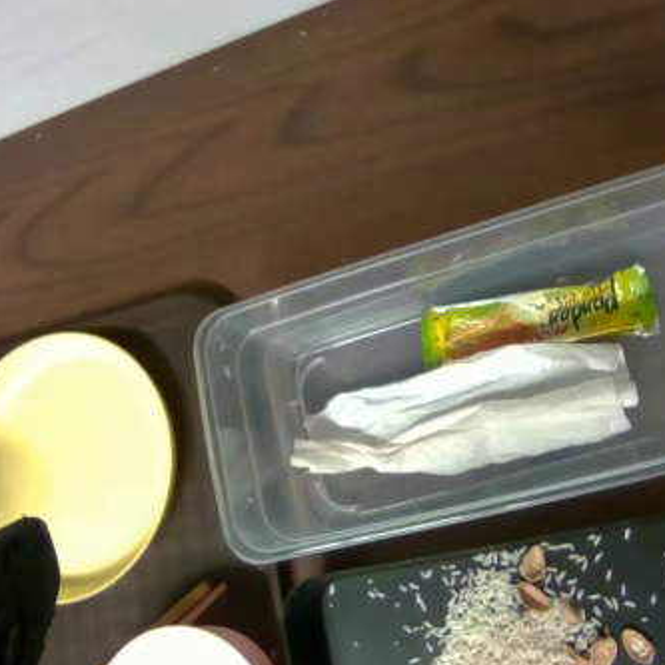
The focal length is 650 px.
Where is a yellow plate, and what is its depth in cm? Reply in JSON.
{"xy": [64, 440], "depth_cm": 47.2}
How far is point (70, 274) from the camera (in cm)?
49.8
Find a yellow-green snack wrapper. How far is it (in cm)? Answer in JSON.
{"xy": [606, 306], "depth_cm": 36.2}
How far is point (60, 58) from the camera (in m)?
0.470
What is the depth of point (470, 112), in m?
0.431
